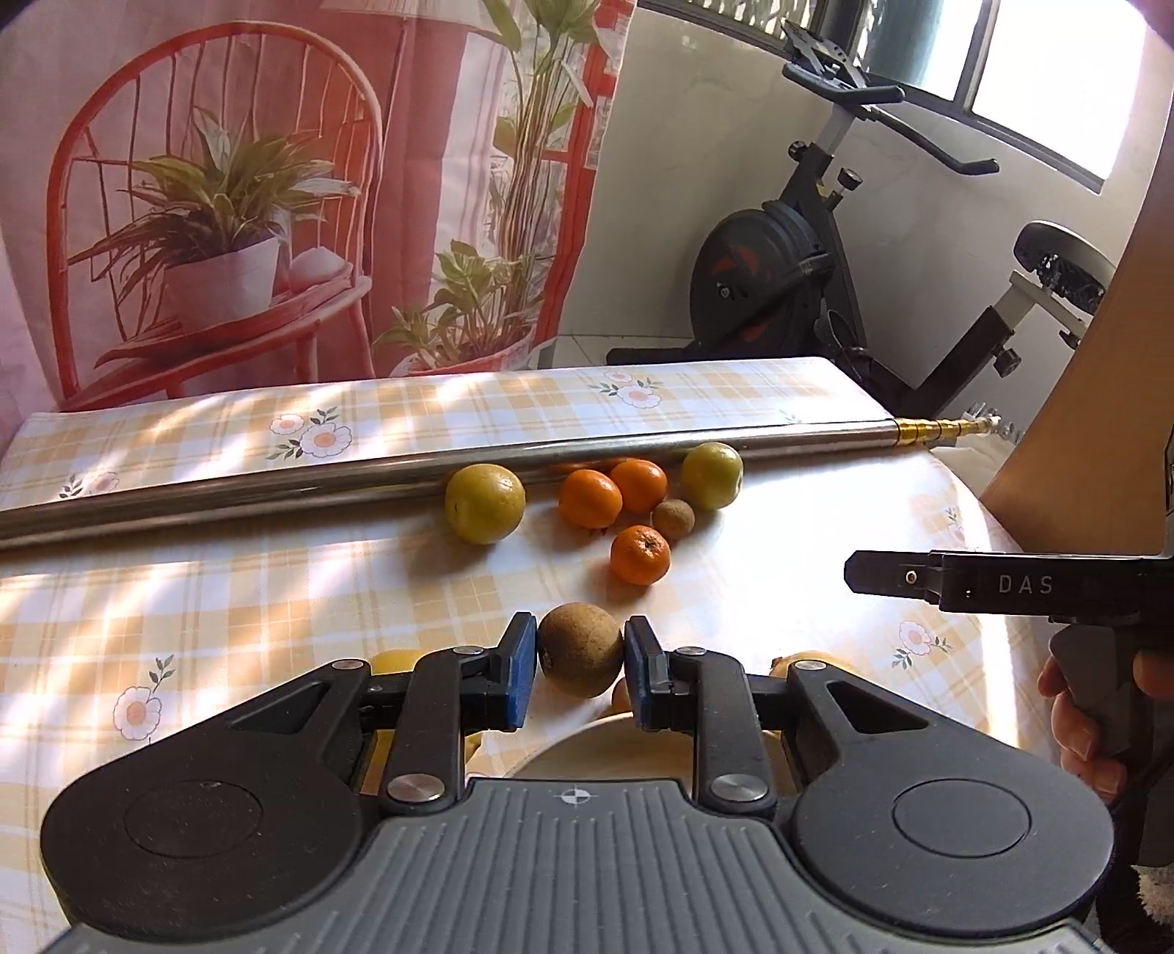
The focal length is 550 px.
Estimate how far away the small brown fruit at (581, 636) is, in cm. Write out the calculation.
Actual size ≈ 2.6 cm
Edges: (581, 602), (581, 698)
Size in pixels = 698 − 602 = 96 px
Depth = focal length × actual size ÷ size in pixels = 550 × 2.6 ÷ 96 = 14.9 cm
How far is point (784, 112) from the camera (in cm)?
120.1
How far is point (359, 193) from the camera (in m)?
0.562
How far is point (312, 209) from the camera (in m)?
0.519
